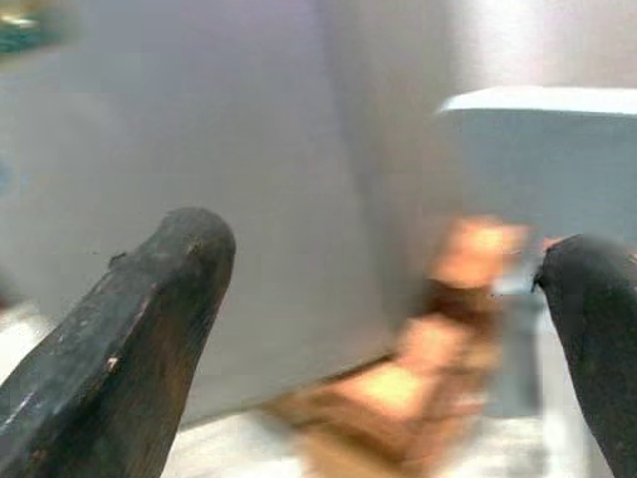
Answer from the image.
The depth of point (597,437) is 8.2 centimetres.
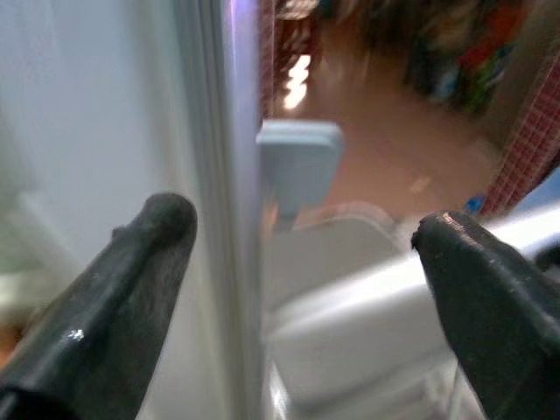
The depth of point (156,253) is 7.5 centimetres.
